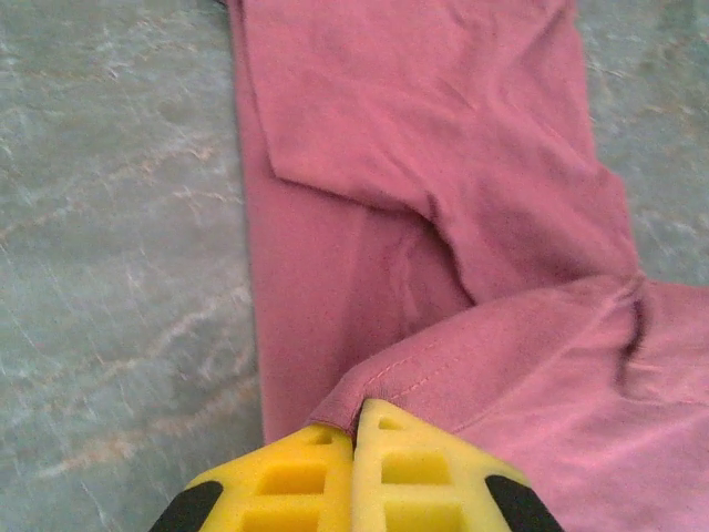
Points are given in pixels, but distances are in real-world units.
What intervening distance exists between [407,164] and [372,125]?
25mm

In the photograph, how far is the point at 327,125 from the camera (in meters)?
0.204

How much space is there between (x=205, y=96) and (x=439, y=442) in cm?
19.3

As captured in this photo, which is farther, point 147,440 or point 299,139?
point 299,139

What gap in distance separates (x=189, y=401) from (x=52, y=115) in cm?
13.5

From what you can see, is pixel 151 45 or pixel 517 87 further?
pixel 517 87

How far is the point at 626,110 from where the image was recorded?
294mm

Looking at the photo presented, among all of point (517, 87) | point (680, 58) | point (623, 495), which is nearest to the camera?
point (623, 495)

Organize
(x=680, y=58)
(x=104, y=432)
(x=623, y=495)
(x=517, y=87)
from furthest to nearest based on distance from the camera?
1. (x=680, y=58)
2. (x=517, y=87)
3. (x=623, y=495)
4. (x=104, y=432)

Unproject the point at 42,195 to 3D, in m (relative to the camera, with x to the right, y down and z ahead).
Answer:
(-0.126, -0.029, 0.177)

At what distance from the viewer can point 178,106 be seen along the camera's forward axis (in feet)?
0.659

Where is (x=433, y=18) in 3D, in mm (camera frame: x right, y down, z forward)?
(47, -139, 242)

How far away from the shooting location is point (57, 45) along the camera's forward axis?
0.621 ft

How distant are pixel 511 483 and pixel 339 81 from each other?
0.199 meters

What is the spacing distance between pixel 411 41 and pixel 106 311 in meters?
0.199

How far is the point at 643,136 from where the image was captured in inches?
11.57

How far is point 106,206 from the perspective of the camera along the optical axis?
0.604ft

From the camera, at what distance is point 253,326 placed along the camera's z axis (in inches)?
7.62

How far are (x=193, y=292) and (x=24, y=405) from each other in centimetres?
7.3

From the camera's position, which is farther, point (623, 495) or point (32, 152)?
point (623, 495)

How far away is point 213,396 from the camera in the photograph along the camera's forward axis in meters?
0.184

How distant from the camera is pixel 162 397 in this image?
0.178 meters

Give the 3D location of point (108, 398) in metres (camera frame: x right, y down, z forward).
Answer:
(-0.096, 0.052, 0.172)
